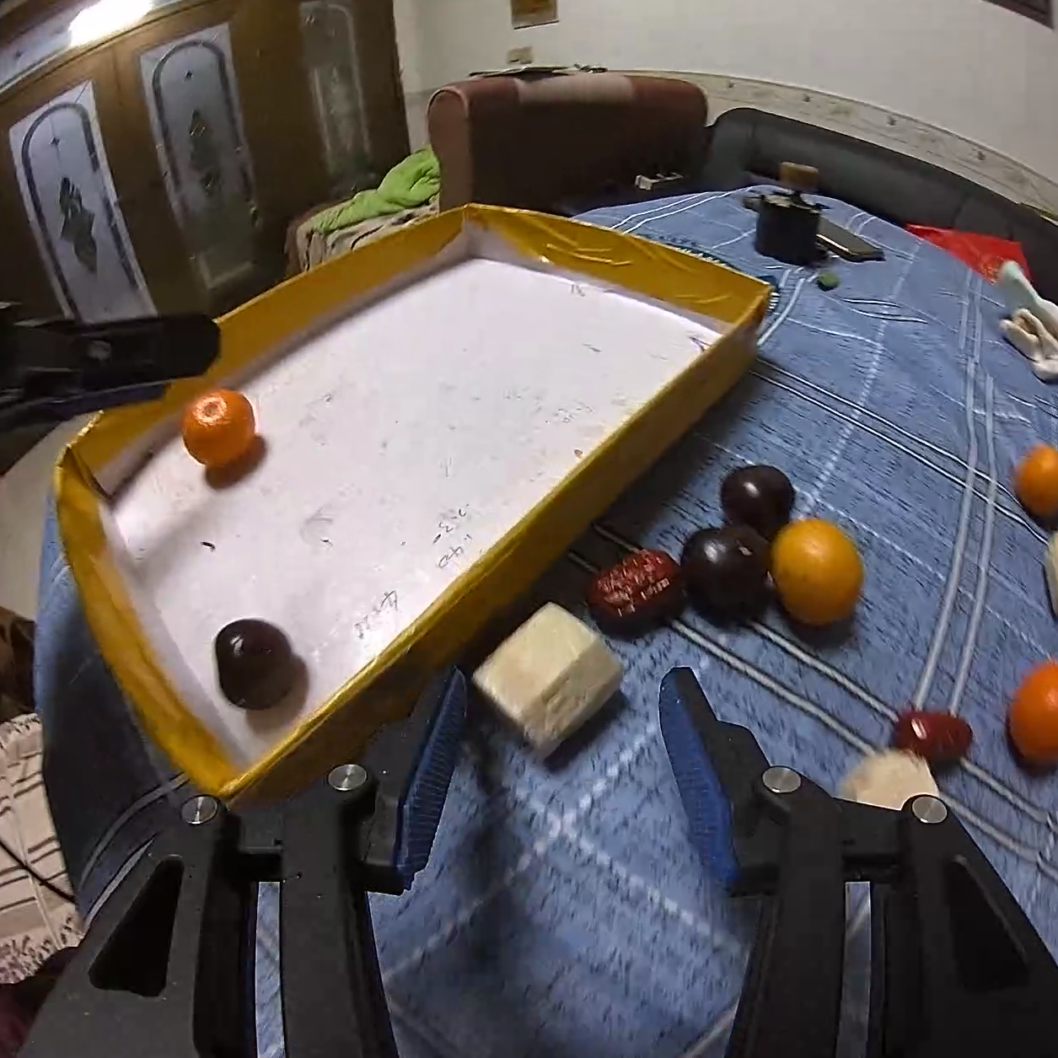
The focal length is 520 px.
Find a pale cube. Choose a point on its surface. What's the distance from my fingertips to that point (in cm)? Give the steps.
Where the fingertips would meet: at (563, 686), depth ≈ 12.9 cm
Pale cube: at (549, 677), depth ≈ 12.3 cm
Ahead = object depth − fingertip depth = 12.3 − 12.9 = -0.6 cm
Right of the fingertips ≈ -0.3 cm
Down from the fingertips ≈ -0.4 cm
Total distance = √(ahead² + right² + down²) = √((-0.6)² + (-0.3)² + (-0.4)²) = 0.8 cm
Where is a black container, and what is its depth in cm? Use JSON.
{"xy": [792, 224], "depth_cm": 34.5}
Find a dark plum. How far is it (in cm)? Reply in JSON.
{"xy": [256, 664], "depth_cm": 13.0}
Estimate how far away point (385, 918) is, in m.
0.102
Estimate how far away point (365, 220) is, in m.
1.723
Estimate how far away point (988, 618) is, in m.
0.151
